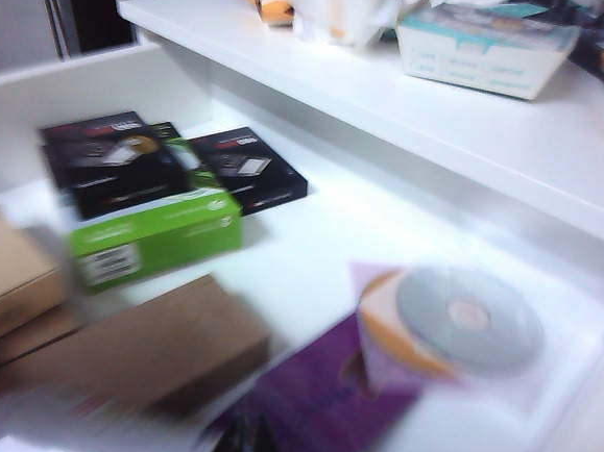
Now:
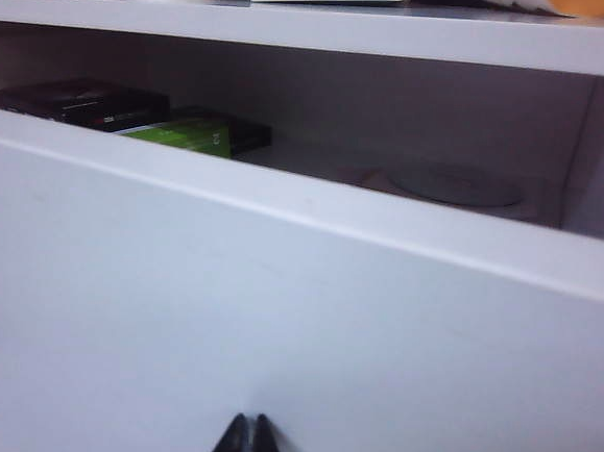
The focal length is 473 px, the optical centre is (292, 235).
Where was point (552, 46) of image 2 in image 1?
out of view
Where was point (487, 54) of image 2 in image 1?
[577, 224]
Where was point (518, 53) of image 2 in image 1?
[600, 232]
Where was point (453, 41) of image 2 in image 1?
[554, 206]
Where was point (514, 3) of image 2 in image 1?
out of view
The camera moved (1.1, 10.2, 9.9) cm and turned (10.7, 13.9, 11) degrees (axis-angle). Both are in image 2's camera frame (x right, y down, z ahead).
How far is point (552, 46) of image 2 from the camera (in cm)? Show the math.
Match in image 1: out of view, so can't triangulate
Depth by eye ≈ 19.5 cm
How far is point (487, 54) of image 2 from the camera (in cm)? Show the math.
Match in image 1: (577, 224)
Lens distortion: small
With the camera's turn undone = (577, 224) rotated by (-10.7, -13.9, -11) degrees = (441, 271)
Shift in y = 271 − 54 = 217 px
Pixels from centre = 271 − 235 = 36 px
Depth = (focal length × move down − pixels from centre × move ahead) / shift = (473 × 10.2 − 36 × 9.9) / 217 = (4824.6 − 356.4) / 217 = 4468.2 / 217 = 20.6 cm
